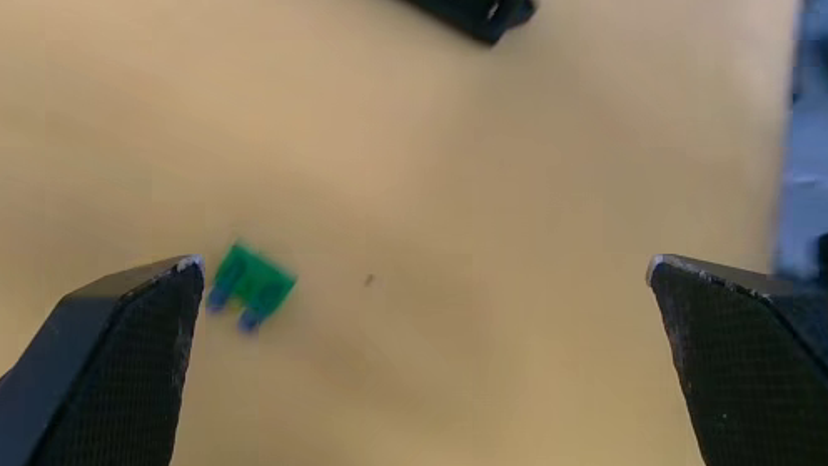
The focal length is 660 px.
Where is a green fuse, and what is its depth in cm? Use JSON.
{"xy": [247, 281], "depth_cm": 15.9}
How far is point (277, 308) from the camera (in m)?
0.167
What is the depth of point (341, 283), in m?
0.178
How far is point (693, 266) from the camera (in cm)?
9.2
